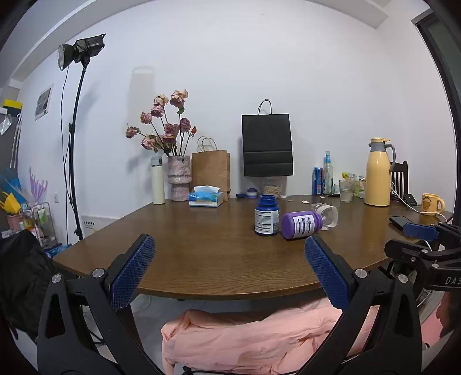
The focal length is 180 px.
Input: For my lab report, what is the width of the blue bottle near (267, 215)? Reply in plain English.
Output: Maybe 2.5 in.
Input: How far do you reckon the purple bottle near (301, 224) is from the blue bottle near (267, 215)? Reply in plain English.
Output: I get 3.4 in.
Input: Camera distance of the tissue box near (205, 197)? Reply in plain English.
Output: Estimated at 30.3 in.
